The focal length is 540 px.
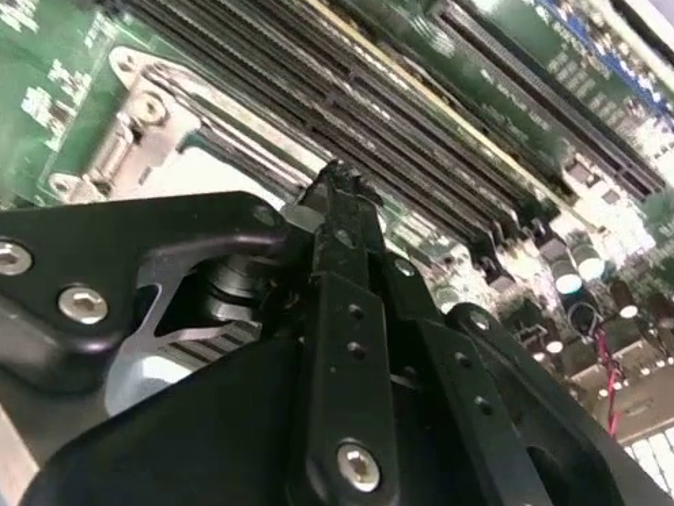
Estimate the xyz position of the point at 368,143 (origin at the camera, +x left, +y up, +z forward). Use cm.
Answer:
(-1.0, 3.4, 16.7)

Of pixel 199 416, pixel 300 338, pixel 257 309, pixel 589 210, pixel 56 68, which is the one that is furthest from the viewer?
pixel 589 210

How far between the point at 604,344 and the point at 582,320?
0.010m

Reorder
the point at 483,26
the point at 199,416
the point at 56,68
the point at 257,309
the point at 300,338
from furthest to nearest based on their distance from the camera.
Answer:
the point at 56,68 → the point at 483,26 → the point at 257,309 → the point at 300,338 → the point at 199,416

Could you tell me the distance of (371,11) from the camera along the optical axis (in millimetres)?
142

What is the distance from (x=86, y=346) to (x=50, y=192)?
14.4 centimetres

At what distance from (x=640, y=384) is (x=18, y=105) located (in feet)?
0.780

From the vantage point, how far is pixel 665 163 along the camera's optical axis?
167 millimetres

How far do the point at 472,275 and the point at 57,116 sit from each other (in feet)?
0.499

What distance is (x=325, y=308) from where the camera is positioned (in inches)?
3.50

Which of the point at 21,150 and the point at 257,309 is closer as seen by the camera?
the point at 257,309

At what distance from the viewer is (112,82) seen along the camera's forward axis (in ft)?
0.517

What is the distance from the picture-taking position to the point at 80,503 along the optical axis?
0.051 m

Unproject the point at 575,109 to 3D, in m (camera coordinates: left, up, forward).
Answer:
(-0.064, 0.039, 0.147)

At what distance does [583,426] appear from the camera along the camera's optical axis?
9.9 cm

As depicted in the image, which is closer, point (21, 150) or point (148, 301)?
point (148, 301)

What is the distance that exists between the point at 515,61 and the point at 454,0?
0.022 meters

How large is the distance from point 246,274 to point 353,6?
0.081m

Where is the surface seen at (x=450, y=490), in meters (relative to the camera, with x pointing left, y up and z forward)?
(-0.015, -0.032, 0.075)

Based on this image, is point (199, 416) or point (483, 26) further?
point (483, 26)

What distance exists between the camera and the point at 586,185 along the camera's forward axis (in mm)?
174

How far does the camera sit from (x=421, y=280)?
12.3cm

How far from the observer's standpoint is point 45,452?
0.061 m
